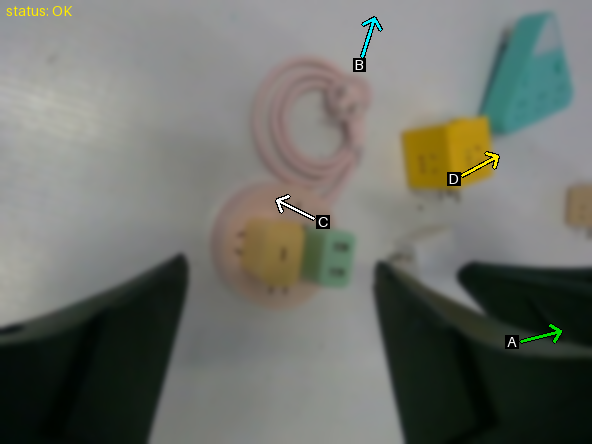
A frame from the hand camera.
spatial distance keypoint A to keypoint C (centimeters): 19.2
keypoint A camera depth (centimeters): 19.1
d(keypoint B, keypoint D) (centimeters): 23.4
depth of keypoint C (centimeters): 27.7
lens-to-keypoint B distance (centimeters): 33.6
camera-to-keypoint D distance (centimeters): 44.5
